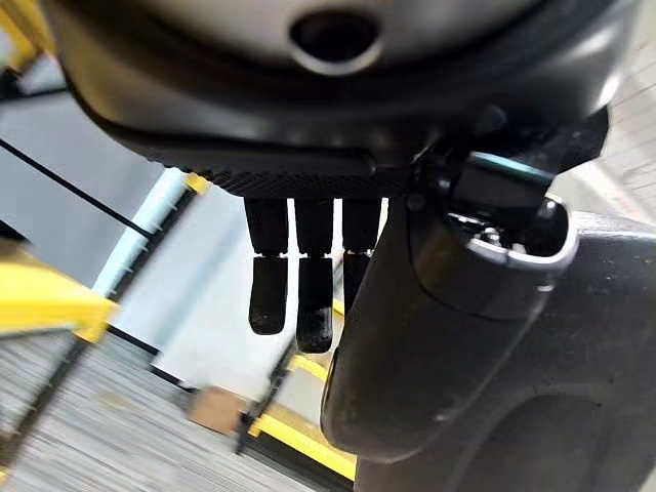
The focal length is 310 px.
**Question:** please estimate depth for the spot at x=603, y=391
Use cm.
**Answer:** 7.4 cm

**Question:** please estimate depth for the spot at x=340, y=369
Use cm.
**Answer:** 8.3 cm

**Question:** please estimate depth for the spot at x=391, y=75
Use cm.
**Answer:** 4.6 cm

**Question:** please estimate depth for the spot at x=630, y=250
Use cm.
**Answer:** 6.5 cm

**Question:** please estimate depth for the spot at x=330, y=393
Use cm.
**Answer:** 9.1 cm

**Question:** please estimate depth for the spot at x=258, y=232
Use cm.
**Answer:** 13.6 cm

